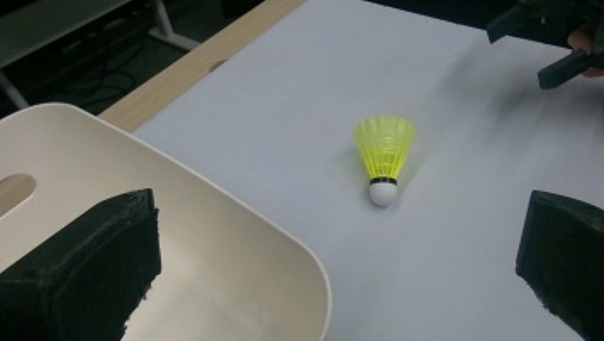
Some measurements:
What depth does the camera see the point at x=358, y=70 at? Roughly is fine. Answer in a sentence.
The estimated depth of the point at x=358, y=70 from the camera is 52 cm.

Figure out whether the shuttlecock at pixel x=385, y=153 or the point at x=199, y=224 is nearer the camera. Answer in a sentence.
Weighing the point at x=199, y=224 against the shuttlecock at pixel x=385, y=153 for camera distance, the nearer is the point at x=199, y=224.

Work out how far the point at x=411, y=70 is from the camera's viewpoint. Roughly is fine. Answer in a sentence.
From the viewpoint of this photo, the point at x=411, y=70 is 51 cm away.

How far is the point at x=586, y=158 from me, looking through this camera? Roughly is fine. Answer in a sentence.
The camera sees the point at x=586, y=158 at a depth of 38 cm.

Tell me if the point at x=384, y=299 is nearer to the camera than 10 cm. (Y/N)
N

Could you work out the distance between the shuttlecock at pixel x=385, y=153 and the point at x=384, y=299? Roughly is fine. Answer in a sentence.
The vector from the shuttlecock at pixel x=385, y=153 to the point at x=384, y=299 has a length of 14 cm.

